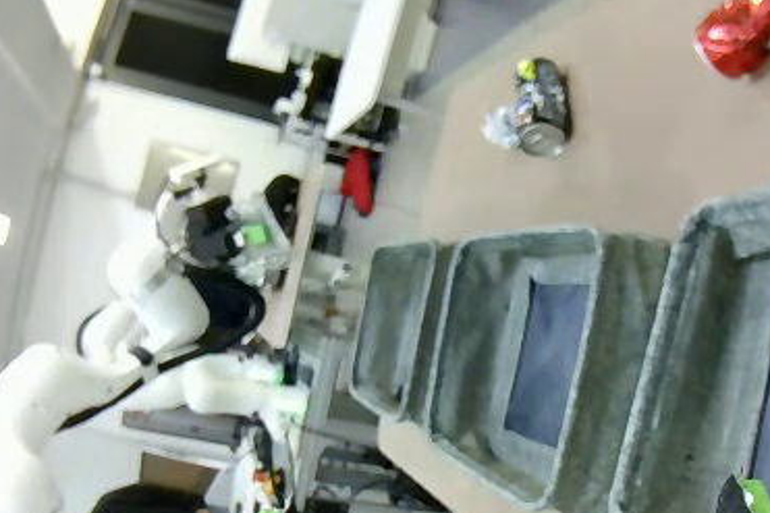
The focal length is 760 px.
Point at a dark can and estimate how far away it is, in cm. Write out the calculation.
Pixel: (540, 113)
Endpoints: (513, 108), (569, 108)
Apparent size = 569 - 513 = 56 px
Actual size ≈ 6.3 cm
Depth = focal length × actual size / apparent size = 760 × 6.3 / 56 = 85.5 cm
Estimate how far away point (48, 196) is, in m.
5.209
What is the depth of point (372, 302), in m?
1.116
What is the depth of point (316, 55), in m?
4.127
